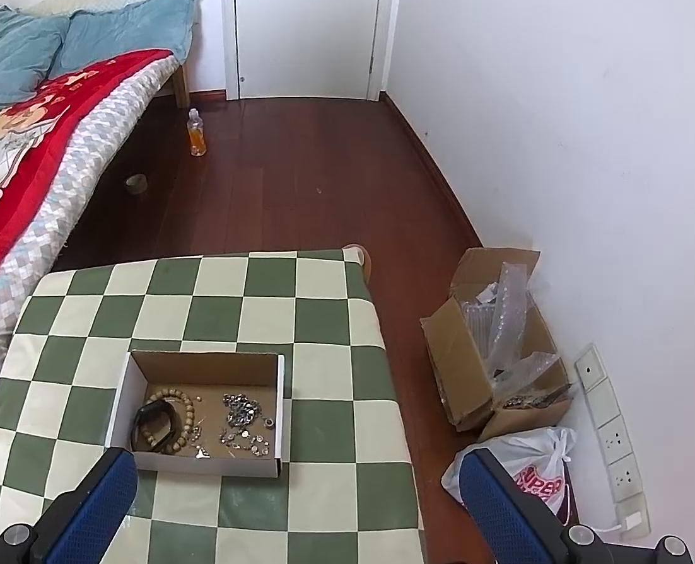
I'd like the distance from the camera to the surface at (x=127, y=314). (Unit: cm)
50.5 cm
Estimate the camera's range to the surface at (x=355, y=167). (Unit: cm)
170.8 cm
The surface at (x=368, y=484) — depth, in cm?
39.4 cm
